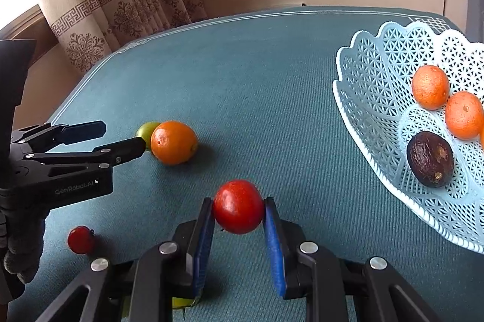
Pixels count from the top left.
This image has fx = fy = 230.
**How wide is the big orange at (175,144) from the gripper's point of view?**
37 millimeters wide.

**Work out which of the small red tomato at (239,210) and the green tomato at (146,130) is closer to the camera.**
The small red tomato is the nearer one.

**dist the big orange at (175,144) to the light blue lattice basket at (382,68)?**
approx 189 millimeters

